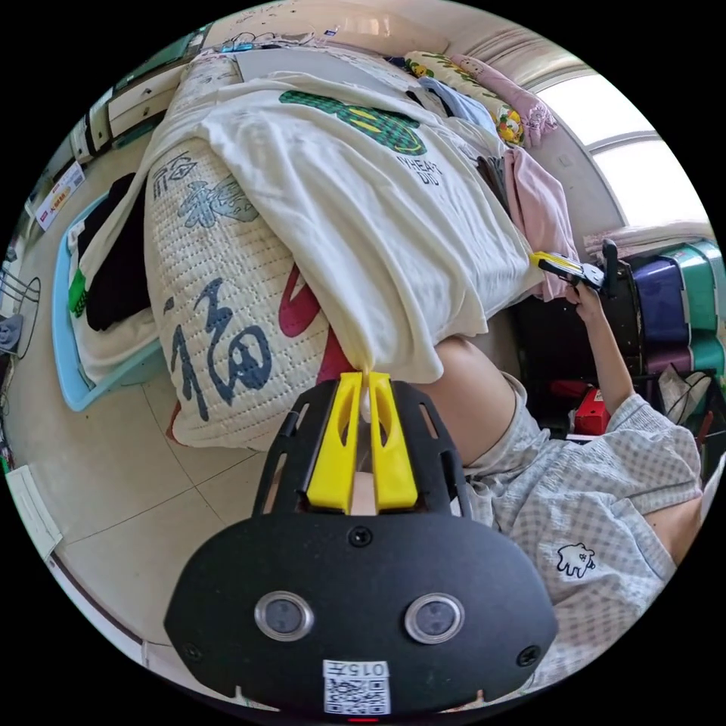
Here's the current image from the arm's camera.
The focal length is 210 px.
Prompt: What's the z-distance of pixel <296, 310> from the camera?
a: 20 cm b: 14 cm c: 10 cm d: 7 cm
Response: b

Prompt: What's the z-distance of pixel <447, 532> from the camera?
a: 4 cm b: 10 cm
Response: a

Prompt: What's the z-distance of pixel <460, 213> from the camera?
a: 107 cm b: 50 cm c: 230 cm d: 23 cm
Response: d

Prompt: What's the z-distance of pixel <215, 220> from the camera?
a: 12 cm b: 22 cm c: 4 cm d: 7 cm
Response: a

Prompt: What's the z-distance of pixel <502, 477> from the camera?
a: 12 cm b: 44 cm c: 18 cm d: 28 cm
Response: d

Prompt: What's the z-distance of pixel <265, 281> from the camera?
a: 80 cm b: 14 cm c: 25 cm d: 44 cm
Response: b

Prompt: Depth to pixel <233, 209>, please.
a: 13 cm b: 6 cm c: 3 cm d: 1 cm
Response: a

